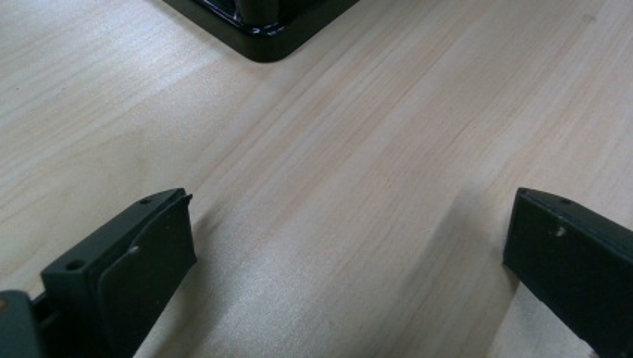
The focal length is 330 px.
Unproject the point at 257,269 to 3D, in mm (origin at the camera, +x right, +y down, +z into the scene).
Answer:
(-18, 27, 97)

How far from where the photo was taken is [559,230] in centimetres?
7.0

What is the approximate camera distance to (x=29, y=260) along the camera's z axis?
9.7 cm

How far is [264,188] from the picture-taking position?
0.108m

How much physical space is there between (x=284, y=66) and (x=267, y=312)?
0.093 meters

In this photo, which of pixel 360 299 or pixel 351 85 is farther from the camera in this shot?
pixel 351 85

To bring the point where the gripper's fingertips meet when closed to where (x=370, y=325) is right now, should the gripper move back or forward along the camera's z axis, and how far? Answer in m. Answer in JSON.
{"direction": "back", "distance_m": 0.023}

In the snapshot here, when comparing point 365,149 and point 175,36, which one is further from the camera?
point 175,36

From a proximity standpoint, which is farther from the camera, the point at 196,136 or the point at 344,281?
the point at 196,136

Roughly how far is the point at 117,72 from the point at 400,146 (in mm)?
116

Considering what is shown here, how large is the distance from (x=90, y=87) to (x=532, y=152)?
0.169 m

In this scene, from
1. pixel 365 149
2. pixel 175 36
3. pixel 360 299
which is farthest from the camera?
pixel 175 36

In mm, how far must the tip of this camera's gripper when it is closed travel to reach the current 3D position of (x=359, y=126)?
28

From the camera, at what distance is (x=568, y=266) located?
68mm

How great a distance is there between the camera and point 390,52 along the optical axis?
136 mm

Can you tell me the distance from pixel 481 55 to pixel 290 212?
105 mm

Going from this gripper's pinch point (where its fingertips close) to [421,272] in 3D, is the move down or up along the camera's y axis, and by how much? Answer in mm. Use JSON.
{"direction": "down", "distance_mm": 20}

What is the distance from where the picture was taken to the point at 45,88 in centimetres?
12.5

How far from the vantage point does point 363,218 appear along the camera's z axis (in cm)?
10.4

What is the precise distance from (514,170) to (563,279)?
52 mm

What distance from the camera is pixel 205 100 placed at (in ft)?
0.406

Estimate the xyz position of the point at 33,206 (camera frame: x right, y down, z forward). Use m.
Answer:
(-0.092, 0.009, 0.104)

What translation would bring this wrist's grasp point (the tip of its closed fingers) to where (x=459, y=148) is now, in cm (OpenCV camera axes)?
(4.2, -1.9, 0.3)

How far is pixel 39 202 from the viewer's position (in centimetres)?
10.5

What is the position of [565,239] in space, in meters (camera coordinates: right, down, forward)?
(0.053, 0.013, 0.068)

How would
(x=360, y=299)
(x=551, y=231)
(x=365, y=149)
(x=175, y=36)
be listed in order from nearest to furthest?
1. (x=551, y=231)
2. (x=360, y=299)
3. (x=365, y=149)
4. (x=175, y=36)

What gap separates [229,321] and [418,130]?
0.294 feet
